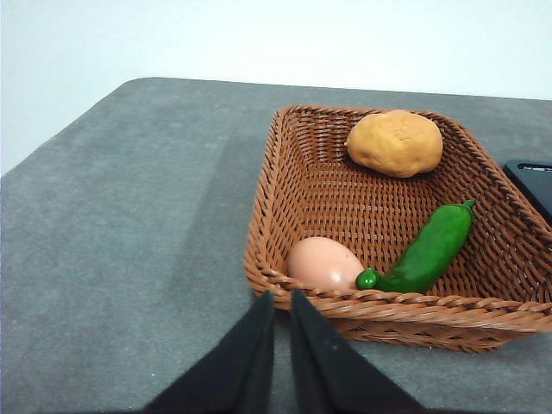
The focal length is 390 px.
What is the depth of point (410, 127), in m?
0.37
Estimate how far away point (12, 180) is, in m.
0.40
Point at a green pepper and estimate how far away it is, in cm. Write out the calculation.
Location: (429, 254)
Edges: (412, 240), (441, 274)
Apparent size = √((441 - 412)² + (274 - 240)²) = 45 px
True size ≈ 3.0 cm
Distance = focal length × true size / apparent size = 390 × 3.0 / 45 = 26.0 cm
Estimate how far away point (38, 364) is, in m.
0.23
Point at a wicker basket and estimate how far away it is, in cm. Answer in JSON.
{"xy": [492, 299], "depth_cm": 20.0}
